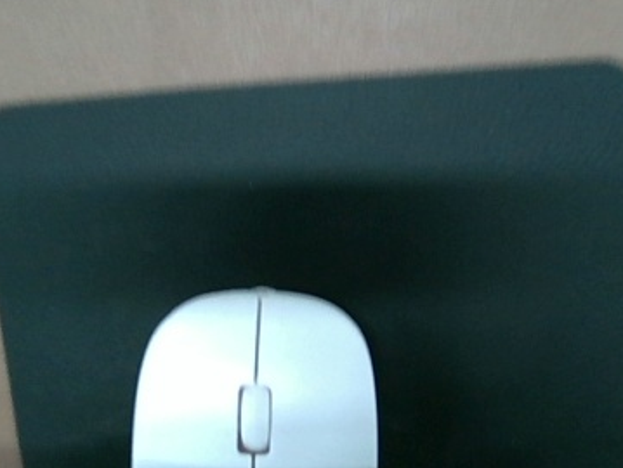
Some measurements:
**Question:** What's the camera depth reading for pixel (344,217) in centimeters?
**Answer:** 16.7 centimetres.

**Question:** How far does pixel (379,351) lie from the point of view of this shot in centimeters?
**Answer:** 17.2 centimetres.

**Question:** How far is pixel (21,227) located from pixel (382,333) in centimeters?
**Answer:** 9.5 centimetres.

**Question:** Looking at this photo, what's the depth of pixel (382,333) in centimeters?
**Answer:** 17.1 centimetres.

